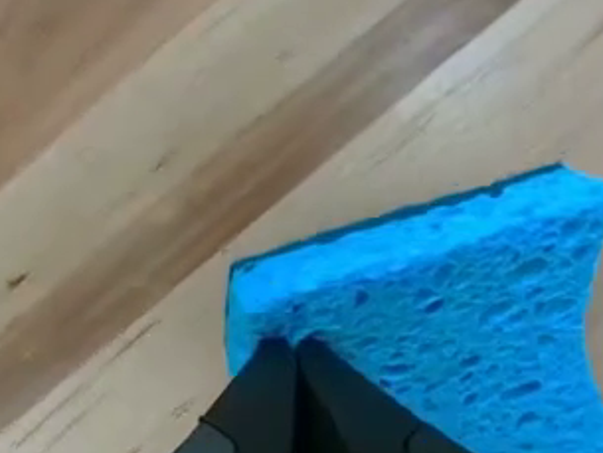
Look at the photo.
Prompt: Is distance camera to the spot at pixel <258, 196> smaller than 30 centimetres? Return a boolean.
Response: true

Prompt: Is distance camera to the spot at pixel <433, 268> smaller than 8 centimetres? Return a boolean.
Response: false

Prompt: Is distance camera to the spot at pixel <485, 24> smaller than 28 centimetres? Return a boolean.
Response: true

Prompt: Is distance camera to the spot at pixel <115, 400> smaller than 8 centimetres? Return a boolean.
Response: false

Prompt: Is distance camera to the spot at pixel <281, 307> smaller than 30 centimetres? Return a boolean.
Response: true

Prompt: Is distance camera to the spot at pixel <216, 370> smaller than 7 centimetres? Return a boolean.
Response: false

